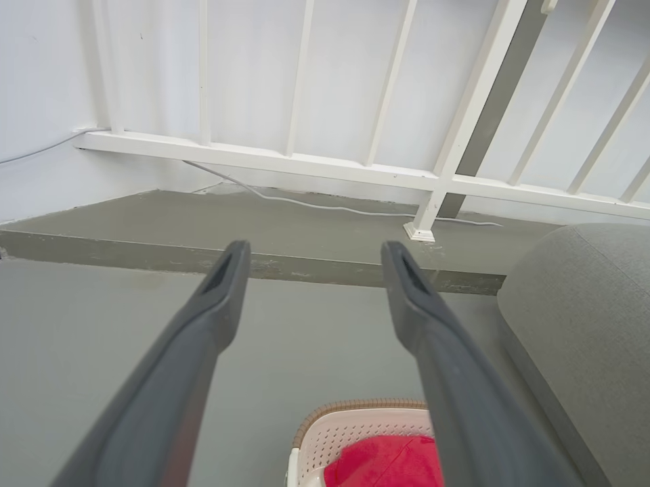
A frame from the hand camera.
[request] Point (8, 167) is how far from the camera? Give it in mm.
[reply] That's 593 mm.
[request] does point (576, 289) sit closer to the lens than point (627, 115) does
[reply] yes
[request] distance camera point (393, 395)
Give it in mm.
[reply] Maybe 609 mm.
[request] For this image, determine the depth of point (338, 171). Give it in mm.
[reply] It's 776 mm away.
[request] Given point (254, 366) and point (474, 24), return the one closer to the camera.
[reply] Point (254, 366) is closer.
